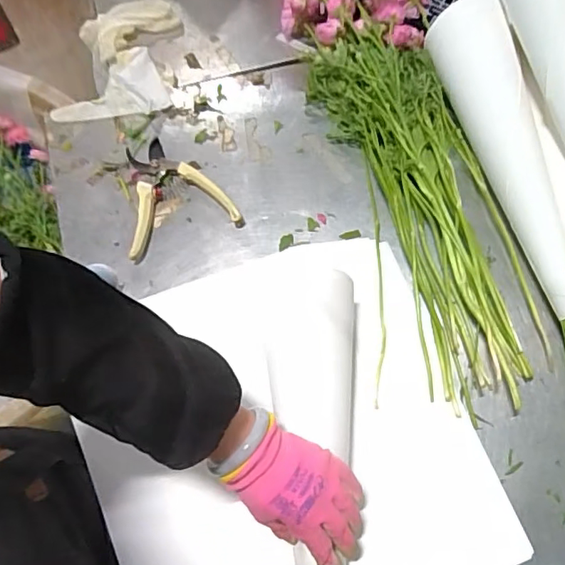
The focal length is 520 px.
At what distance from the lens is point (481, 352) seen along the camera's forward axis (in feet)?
1.789

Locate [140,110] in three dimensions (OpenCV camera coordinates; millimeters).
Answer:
(-177, -218, 743)

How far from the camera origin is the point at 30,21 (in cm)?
122.5

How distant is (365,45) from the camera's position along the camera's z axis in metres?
0.702

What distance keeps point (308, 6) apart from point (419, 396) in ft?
1.747

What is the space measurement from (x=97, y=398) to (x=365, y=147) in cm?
44.7

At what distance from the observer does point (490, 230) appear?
607mm

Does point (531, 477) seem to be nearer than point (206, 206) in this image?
Yes

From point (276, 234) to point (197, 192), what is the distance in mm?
113

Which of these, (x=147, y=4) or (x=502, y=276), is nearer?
(x=502, y=276)

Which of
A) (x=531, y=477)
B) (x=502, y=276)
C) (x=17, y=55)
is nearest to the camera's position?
(x=531, y=477)

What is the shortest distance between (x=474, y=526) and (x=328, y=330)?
263 millimetres

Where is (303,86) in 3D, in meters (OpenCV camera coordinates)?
(0.034, -0.257, 0.734)

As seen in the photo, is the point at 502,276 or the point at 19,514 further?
the point at 502,276

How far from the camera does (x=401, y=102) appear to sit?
64.8 centimetres

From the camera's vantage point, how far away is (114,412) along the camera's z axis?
372 millimetres

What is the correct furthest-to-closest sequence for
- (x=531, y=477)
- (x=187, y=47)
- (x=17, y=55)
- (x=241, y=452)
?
1. (x=17, y=55)
2. (x=187, y=47)
3. (x=531, y=477)
4. (x=241, y=452)

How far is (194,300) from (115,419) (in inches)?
10.27

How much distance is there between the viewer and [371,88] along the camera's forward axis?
2.130 feet

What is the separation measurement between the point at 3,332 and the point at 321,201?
1.351 ft

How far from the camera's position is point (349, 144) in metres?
0.675

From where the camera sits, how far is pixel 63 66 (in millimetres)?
1280

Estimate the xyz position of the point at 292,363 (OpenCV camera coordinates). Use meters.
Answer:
(0.013, 0.095, 0.590)
